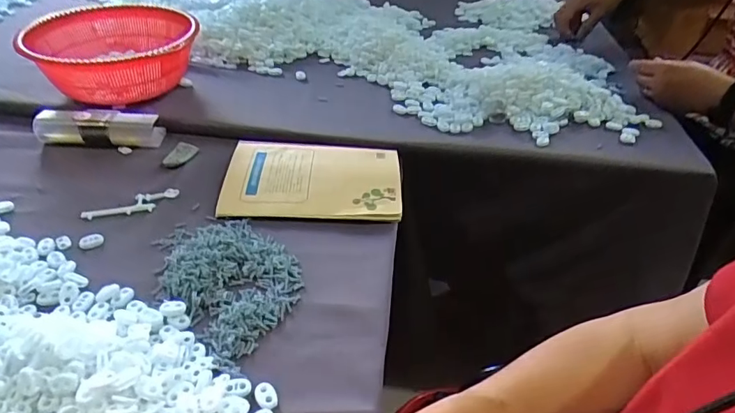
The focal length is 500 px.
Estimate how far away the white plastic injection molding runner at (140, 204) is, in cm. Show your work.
Endpoints: (80, 215), (177, 197)
Actual span ≈ 11.2 cm
Span in pixels = sqrt((177 - 80)^2 + (215 - 197)^2) = 99 px
Distance from the camera = focal length * actual span / span in pixels = 500 * 11.2 / 99 = 56.6 cm
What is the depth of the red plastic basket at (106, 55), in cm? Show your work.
Endpoints: (12, 40), (195, 40)
Actual span ≈ 27.5 cm
Span in pixels = 195 - 12 = 183 px
Distance from the camera = focal length * actual span / span in pixels = 500 * 27.5 / 183 = 75.1 cm
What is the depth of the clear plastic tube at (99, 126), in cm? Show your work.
Endpoints: (32, 124), (166, 130)
Actual span ≈ 17.7 cm
Span in pixels = sqrt((166 - 32)^2 + (130 - 124)^2) = 134 px
Distance from the camera = focal length * actual span / span in pixels = 500 * 17.7 / 134 = 66.0 cm
